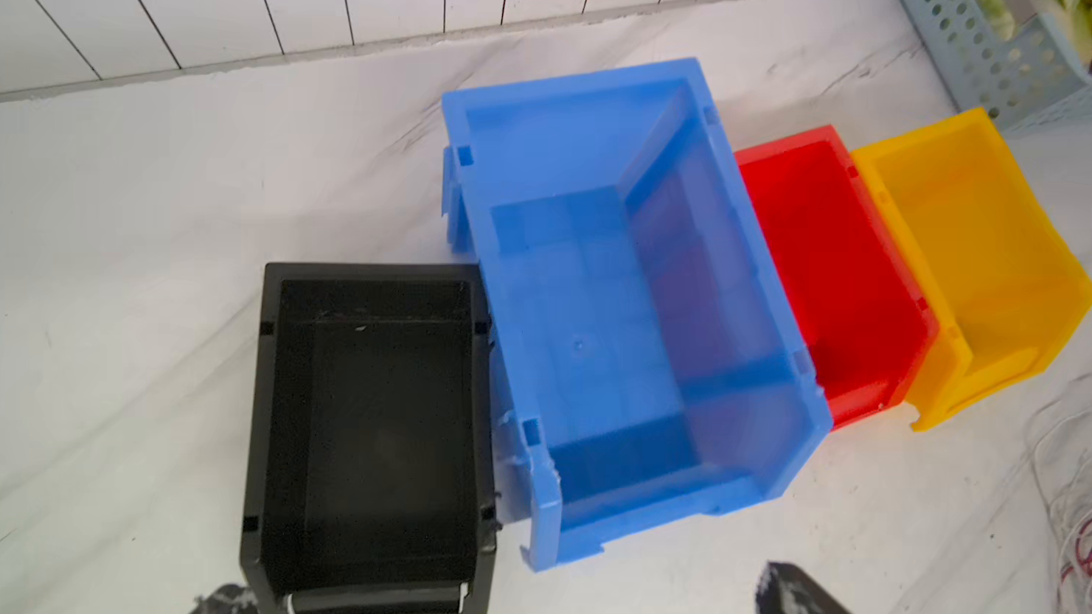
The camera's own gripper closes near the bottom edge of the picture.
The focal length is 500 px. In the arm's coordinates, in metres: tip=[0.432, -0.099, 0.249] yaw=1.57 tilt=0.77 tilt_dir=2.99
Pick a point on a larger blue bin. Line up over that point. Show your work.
Larger blue bin: pixel (589, 104)
Where the gripper would land: (427, 516)
Error right in the image ≈ 0.081 m
Error up in the image ≈ 0.211 m
Image right, in the arm's axes = (cos(yaw), sin(yaw)) = (cos(1.57), sin(1.57)) = (0.001, 1.000)
Image up, in the arm's axes = (-sin(yaw), cos(yaw)) = (-1.000, 0.001)
Move = error right × image right + error up × image up = 0.081 × (0.001, 1.000) + 0.211 × (-1.000, 0.001) = (-0.211, 0.081) m
Target = tip + move = (0.432, -0.099) + (-0.211, 0.081) = (0.221, -0.018) m
Length of the move = √((-0.211)² + 0.081²) = 0.226 m
Lined up to begin with (within 0.02 m)? 0.226 ≥ 0.02, so no
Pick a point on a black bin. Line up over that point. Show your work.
Black bin: pixel (282, 411)
Where the gripper would land: (427, 516)
Error right in the image ≈ -0.080 m
Error up in the image ≈ 0.052 m
Image right, in the arm's axes = (cos(yaw), sin(yaw)) = (cos(1.57), sin(1.57)) = (0.001, 1.000)
Image up, in the arm's axes = (-sin(yaw), cos(yaw)) = (-1.000, 0.001)
Move = error right × image right + error up × image up = -0.080 × (0.001, 1.000) + 0.052 × (-1.000, 0.001) = (-0.052, -0.080) m
Target = tip + move = (0.432, -0.099) + (-0.052, -0.080) = (0.380, -0.179) m
Length of the move = √((-0.052)² + (-0.080)²) = 0.095 m
Lined up to begin with (within 0.02 m)? 0.095 ≥ 0.02, so no
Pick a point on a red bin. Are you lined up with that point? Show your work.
Red bin: pixel (835, 256)
Where the gripper would land: (427, 516)
Error right in the image ≈ 0.265 m
Error up in the image ≈ 0.154 m
Image right, in the arm's axes = (cos(yaw), sin(yaw)) = (cos(1.57), sin(1.57)) = (0.001, 1.000)
Image up, in the arm's axes = (-sin(yaw), cos(yaw)) = (-1.000, 0.001)
Move = error right × image right + error up × image up = 0.265 × (0.001, 1.000) + 0.154 × (-1.000, 0.001) = (-0.154, 0.265) m
Target = tip + move = (0.432, -0.099) + (-0.154, 0.265) = (0.278, 0.166) m
Length of the move = √((-0.154)² + 0.265²) = 0.306 m
Lined up (within 0.02 m)? 0.306 ≥ 0.02, so no
